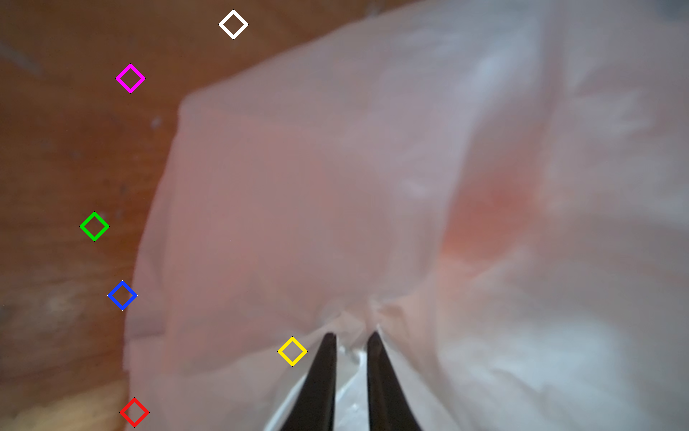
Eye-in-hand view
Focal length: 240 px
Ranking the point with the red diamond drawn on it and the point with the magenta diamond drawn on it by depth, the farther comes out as the point with the red diamond drawn on it.
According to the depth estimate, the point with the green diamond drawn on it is 6.0 cm from the camera.
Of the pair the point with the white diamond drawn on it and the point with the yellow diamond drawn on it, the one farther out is the point with the yellow diamond drawn on it.
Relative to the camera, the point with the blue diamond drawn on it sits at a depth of 6.8 cm.
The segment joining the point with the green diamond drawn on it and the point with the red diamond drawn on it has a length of 6.2 cm.
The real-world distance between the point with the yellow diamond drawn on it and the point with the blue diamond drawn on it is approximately 5.6 cm.
